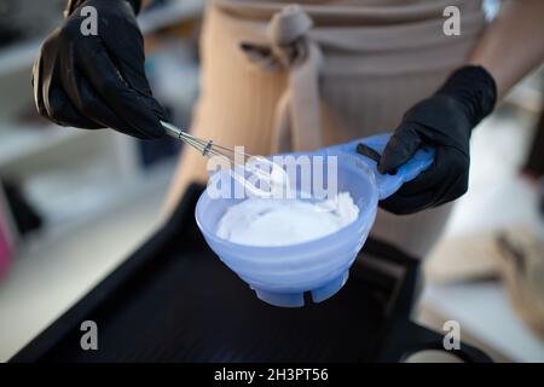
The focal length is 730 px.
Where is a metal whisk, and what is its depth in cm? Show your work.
Position in the image: (235, 161)
Edge pixels: (161, 123), (287, 185)
Apparent span = √((287 − 161)² + (185 − 123)²) = 140 px
Real span ≈ 10.8 cm
Distance = focal length × real span ÷ apparent span = 730 × 10.8 ÷ 140 = 56.3 cm
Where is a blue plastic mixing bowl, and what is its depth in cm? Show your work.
Position in the image: (317, 254)
Edge pixels: (239, 276), (433, 152)
Apparent span = √((433 − 239)² + (276 − 152)²) = 230 px
Real span ≈ 16.1 cm
Distance = focal length × real span ÷ apparent span = 730 × 16.1 ÷ 230 = 51.1 cm
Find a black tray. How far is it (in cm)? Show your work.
Position in the image: (232, 316)
Edge pixels: (15, 356), (486, 359)
Apparent span = √((486 − 15)² + (359 − 356)²) = 471 px
Real span ≈ 39.9 cm
Distance = focal length × real span ÷ apparent span = 730 × 39.9 ÷ 471 = 61.8 cm
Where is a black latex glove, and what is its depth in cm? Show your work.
Position in the image: (444, 137)
Edge pixels: (399, 213), (480, 67)
Apparent span = √((480 − 399)² + (213 − 67)²) = 167 px
Real span ≈ 13.4 cm
Distance = focal length × real span ÷ apparent span = 730 × 13.4 ÷ 167 = 58.6 cm
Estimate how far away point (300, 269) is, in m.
0.50
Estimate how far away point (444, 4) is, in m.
0.67
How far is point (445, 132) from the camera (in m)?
0.58
